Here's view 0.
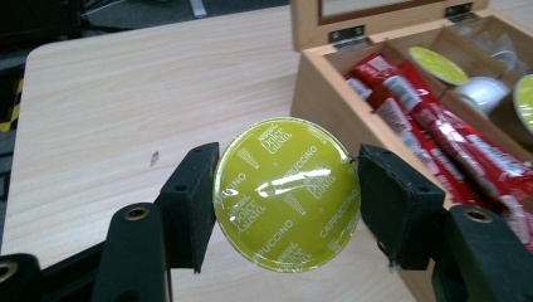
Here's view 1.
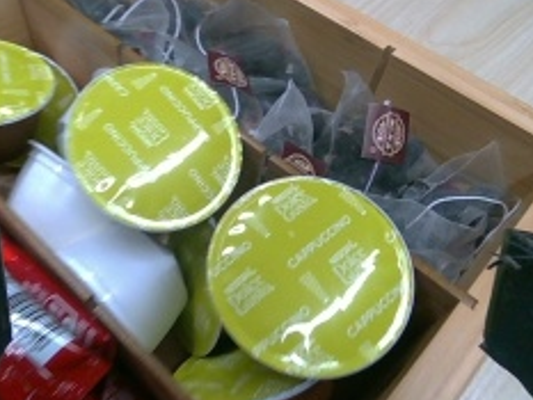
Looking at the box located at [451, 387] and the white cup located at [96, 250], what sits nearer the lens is the box.
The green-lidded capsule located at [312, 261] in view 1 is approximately 2.1 in in width.
